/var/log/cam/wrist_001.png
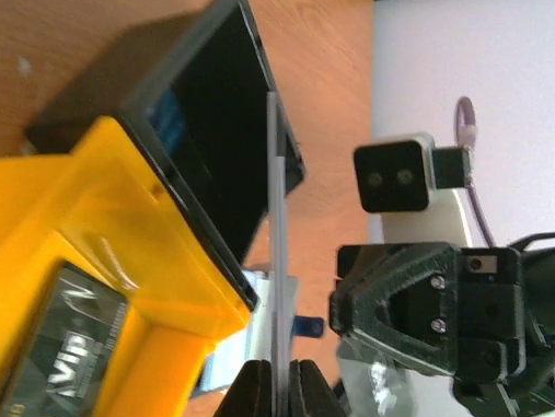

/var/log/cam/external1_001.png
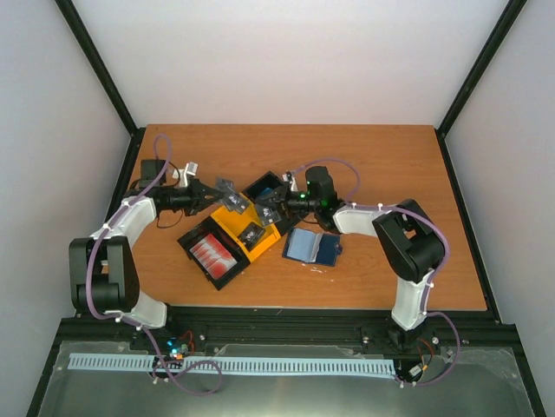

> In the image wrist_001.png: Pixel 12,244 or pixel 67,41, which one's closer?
pixel 12,244
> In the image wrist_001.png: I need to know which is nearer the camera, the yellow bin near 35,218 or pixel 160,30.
the yellow bin near 35,218
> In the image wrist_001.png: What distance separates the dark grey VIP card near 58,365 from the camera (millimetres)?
roughly 207 millimeters
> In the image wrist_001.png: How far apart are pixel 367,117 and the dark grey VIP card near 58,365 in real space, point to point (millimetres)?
roughly 689 millimeters
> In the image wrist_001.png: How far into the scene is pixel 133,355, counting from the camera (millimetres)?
roughly 263 millimeters
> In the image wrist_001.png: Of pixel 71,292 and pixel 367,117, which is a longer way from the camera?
pixel 367,117
